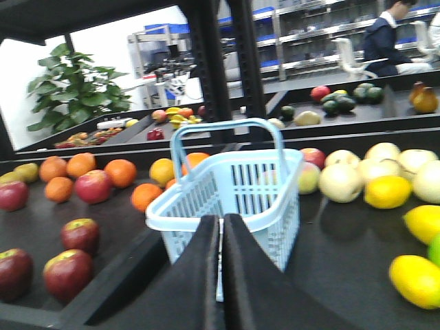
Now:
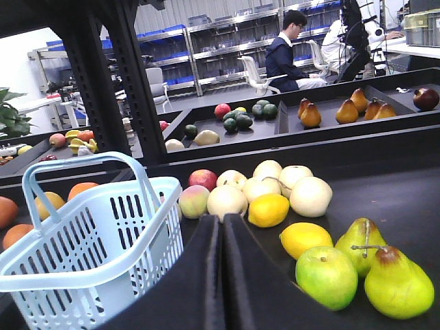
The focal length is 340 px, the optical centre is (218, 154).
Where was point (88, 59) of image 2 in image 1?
[205, 37]
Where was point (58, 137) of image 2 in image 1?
[159, 113]
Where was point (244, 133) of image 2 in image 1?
[345, 116]
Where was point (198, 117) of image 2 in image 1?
[293, 99]
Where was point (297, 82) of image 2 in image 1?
[397, 67]
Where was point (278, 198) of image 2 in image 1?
[399, 180]
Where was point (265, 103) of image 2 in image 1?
[369, 86]
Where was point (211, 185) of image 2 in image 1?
[321, 164]
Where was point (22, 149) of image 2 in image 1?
[129, 122]
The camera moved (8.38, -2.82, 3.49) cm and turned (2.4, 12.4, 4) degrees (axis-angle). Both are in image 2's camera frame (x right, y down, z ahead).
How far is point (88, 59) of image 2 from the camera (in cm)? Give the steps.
In image 1: (205, 37)
Lens distortion: small
Without the rotation = (205, 37) rotated by (-2.4, -12.4, -4) degrees = (122, 53)
Shift in x = 122 - 88 = 34 px
Pixels from centre = 122 - 218 = -96 px
Depth = (focal length * move right - pixels from centre * move ahead) / shift = (340 * 8.38 - (-96) * 3.49) / 34 = (2849.2 - (-335.04)) / 34 = 3184.24 / 34 = 93.7 cm
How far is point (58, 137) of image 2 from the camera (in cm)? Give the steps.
In image 1: (159, 113)
Lens distortion: small
Without the rotation = (159, 113) rotated by (-2.4, -12.4, -4) degrees = (77, 132)
Shift in x = 77 - 58 = 19 px
Pixels from centre = 77 - 218 = -141 px
Depth = (focal length * move right - pixels from centre * move ahead) / shift = (340 * 8.38 - (-141) * 3.49) / 19 = (2849.2 - (-492.09)) / 19 = 3341.29 / 19 = 175.9 cm
